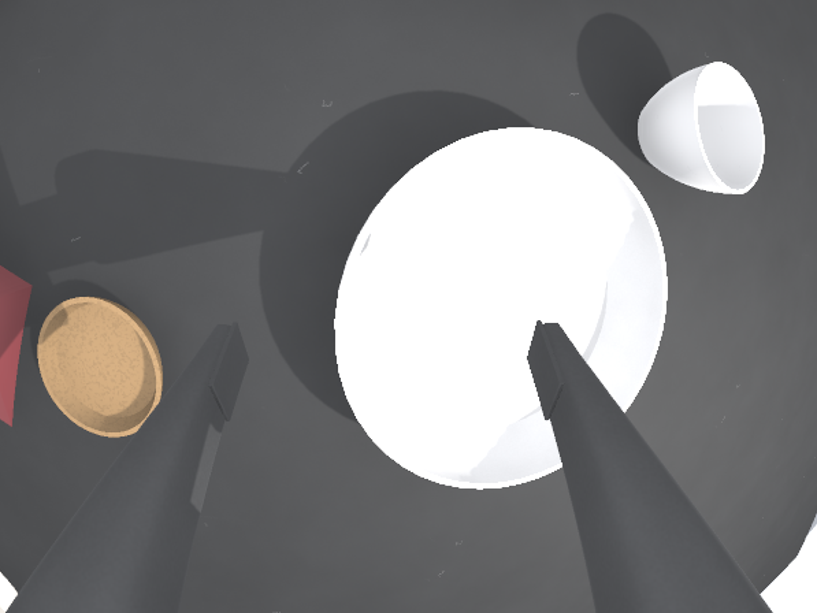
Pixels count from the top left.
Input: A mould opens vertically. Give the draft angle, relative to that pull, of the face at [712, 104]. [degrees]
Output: 14
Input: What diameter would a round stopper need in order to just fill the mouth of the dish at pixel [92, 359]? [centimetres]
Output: 6
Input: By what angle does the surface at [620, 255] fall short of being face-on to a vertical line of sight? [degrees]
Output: 58
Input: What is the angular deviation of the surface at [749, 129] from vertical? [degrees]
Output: 3
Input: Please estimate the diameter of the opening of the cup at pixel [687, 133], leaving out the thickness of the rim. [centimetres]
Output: 5
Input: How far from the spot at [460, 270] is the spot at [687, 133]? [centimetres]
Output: 11
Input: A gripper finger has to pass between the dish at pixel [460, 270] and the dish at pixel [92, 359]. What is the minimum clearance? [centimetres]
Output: 7
